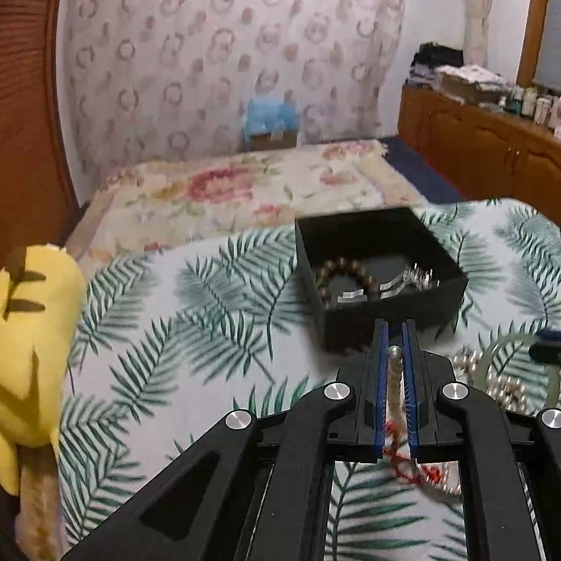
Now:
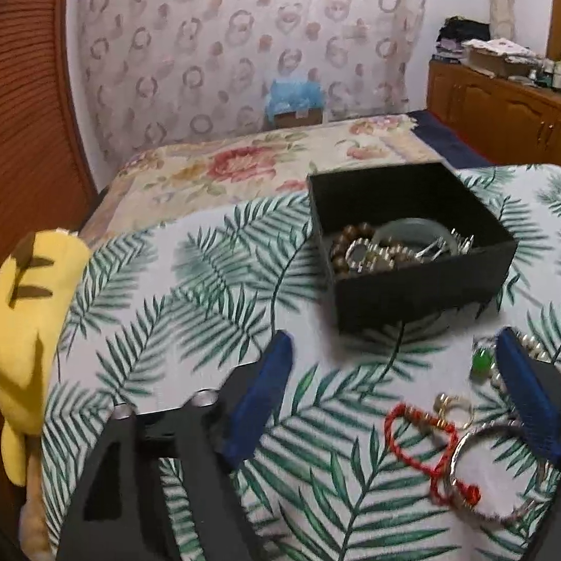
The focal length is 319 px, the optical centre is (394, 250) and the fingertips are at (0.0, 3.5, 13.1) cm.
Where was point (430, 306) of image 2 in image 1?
[398, 329]
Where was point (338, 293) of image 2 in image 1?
[324, 321]
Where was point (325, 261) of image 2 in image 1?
[313, 293]
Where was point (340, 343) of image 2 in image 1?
[326, 359]
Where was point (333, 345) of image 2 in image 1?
[320, 361]
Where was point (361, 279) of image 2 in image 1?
[345, 309]
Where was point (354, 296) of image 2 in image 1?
[337, 322]
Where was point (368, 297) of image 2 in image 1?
[348, 322]
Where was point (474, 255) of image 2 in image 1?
[432, 289]
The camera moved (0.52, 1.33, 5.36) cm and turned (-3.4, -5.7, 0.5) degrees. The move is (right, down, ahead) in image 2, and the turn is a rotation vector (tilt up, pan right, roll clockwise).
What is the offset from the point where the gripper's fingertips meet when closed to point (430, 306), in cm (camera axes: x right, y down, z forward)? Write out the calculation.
Match in image 1: (398, 329)
Lens distortion: small
Without the rotation = (398, 329) rotated by (3.4, 5.7, -0.5) degrees = (430, 309)
Disparity in y = 309 − 306 = 3 px, too small to triangulate
Depth ≈ 21.8 cm
Right of the camera = (x − centre x) × depth / focal length = (430 − 394) × 21.8 / 319 = 2.5 cm
Down from the camera = (y − centre y) × depth / focal length = (306 − 250) × 21.8 / 319 = 3.8 cm
From the fingertips = (right, down, depth) − fingertips = (2.5, 3.8, 21.8) − (0.0, 3.5, 13.1) = (2.5, 0.3, 8.7) cm
Between the fingers? no
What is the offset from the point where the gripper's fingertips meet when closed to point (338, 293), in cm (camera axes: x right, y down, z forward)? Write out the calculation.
Match in image 1: (324, 321)
Lens distortion: too large to triangulate
Depth ≈ 17.8 cm
Right of the camera = (x − centre x) × depth / focal length = (338 − 394) × 17.8 / 319 = -3.1 cm
Down from the camera = (y − centre y) × depth / focal length = (293 − 250) × 17.8 / 319 = 2.4 cm
From the fingertips = (right, down, depth) − fingertips = (-3.1, 2.4, 17.8) − (0.0, 3.5, 13.1) = (-3.1, -1.1, 4.7) cm
Between the fingers? no
